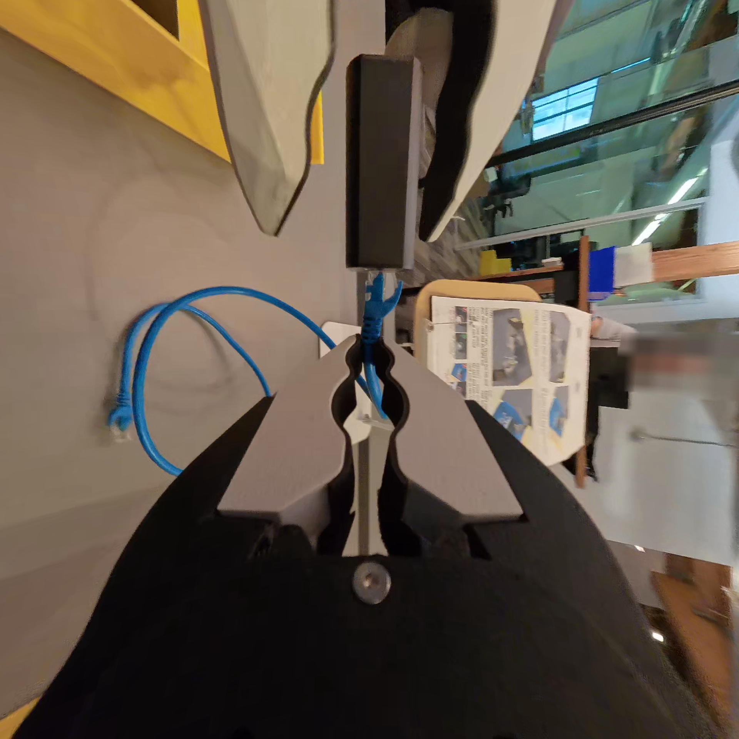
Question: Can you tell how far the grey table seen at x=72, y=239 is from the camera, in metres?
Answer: Approx. 0.239 metres

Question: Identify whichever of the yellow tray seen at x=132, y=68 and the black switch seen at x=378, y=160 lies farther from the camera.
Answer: The yellow tray

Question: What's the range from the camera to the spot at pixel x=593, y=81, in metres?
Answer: Approx. 4.789 metres

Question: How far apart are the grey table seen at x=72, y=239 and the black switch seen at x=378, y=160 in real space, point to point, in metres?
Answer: Approx. 0.283 metres

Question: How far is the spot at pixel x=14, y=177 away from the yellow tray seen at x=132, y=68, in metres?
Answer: Approx. 0.116 metres

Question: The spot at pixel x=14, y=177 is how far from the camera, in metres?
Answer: Approx. 0.213 metres

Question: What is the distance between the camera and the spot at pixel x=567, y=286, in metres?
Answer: Approx. 1.526 metres

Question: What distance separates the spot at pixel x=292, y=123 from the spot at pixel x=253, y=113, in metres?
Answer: Approx. 0.009 metres

